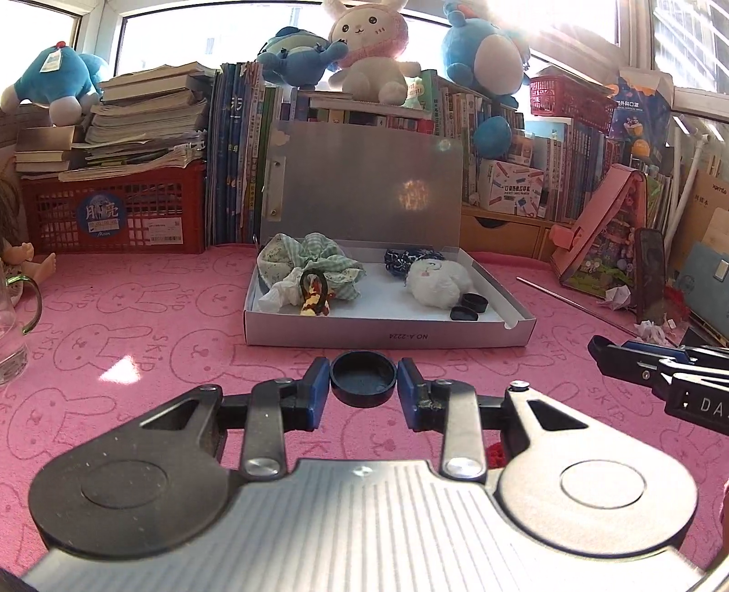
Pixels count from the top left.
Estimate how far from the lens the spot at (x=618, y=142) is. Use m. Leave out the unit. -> 0.597
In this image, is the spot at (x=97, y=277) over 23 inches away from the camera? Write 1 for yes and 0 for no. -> 0
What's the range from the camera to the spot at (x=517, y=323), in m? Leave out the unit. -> 0.331
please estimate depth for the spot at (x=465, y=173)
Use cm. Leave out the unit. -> 61.5
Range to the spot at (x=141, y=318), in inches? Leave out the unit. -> 12.1
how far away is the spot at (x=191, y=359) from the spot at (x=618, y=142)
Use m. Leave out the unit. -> 0.926
